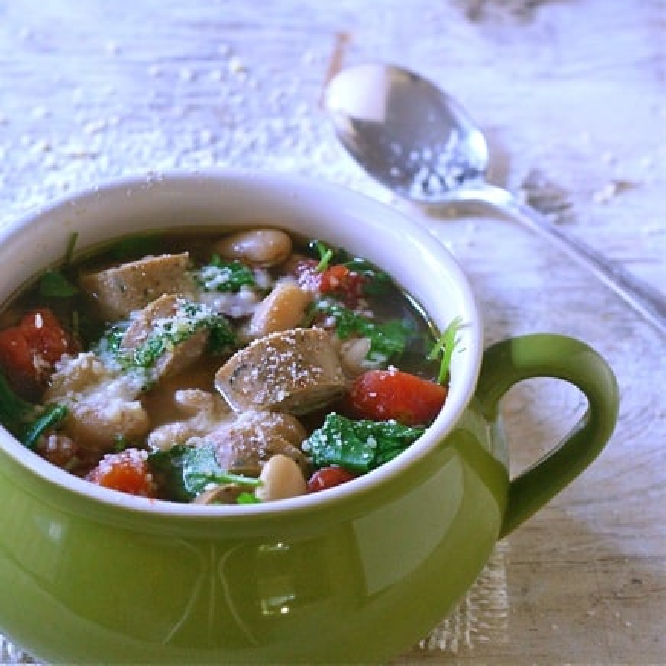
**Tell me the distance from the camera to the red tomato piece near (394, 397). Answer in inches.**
Depth: 16.4 inches.

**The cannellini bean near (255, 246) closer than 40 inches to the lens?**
Yes.

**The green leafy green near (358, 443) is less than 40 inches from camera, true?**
Yes.

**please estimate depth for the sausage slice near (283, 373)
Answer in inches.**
Somewhere near 16.5 inches.

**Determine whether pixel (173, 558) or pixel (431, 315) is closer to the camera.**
Closer: pixel (173, 558)

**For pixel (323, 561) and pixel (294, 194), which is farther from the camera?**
pixel (294, 194)

